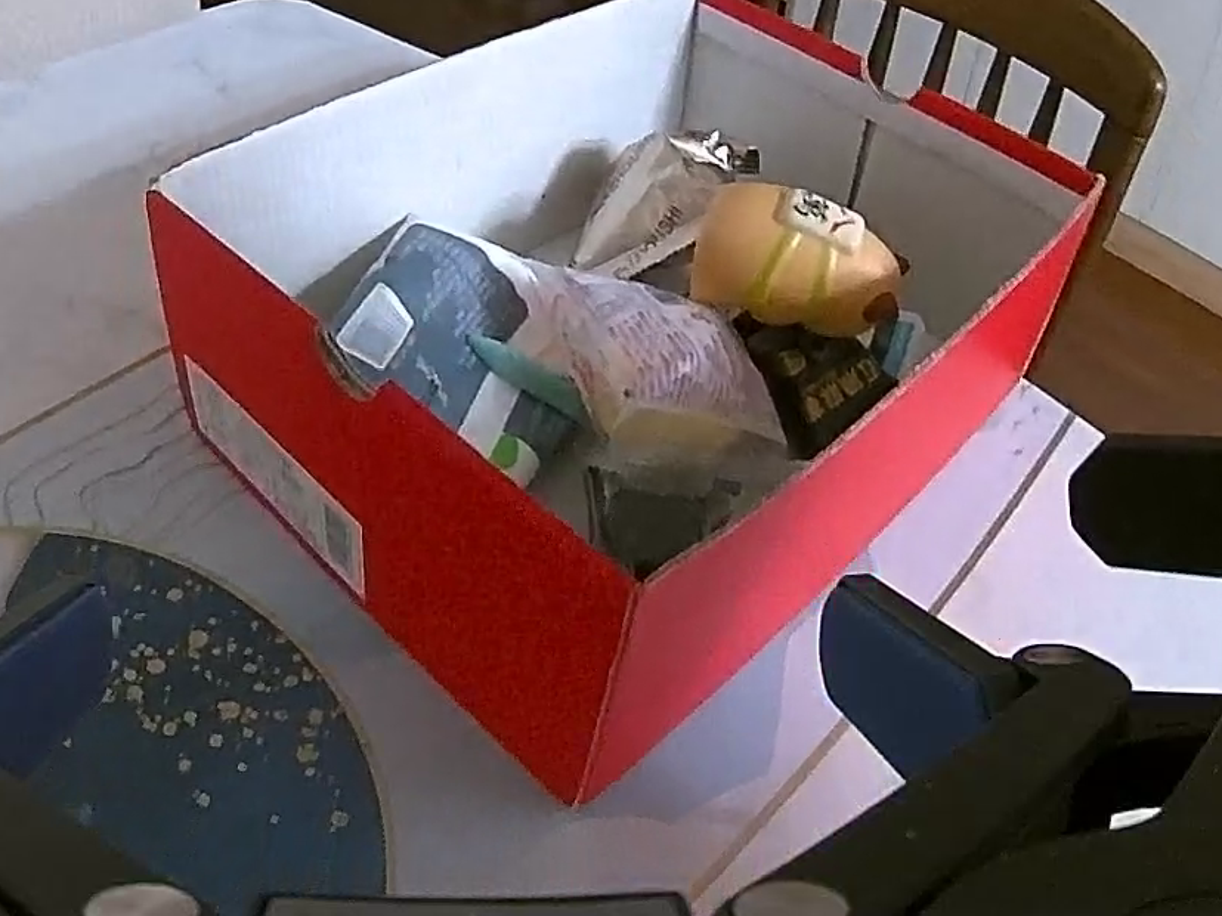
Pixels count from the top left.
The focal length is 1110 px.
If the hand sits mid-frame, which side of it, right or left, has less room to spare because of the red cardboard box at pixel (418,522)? Left.
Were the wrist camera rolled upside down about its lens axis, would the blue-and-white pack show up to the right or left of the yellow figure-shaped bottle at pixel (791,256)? Right.
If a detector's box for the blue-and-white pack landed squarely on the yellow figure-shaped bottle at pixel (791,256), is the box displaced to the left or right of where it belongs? Right.
